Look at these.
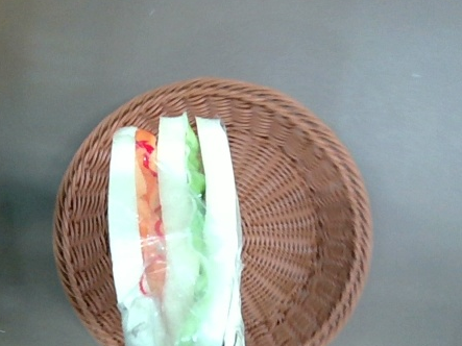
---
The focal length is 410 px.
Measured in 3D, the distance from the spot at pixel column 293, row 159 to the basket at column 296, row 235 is 3.0 inches.
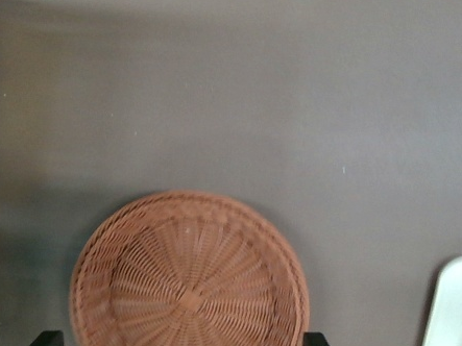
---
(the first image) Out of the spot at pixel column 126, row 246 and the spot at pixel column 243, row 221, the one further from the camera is the spot at pixel column 243, row 221.
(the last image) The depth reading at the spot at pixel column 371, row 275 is 20.3 inches.
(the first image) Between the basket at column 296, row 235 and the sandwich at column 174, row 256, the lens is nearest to the sandwich.
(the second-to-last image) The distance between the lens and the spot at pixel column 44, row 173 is 16.4 inches.
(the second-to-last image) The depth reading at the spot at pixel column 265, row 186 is 15.8 inches.
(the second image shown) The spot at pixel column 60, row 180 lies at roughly 20.8 inches from the camera.
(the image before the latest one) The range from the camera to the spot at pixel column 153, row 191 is 5.6 inches.
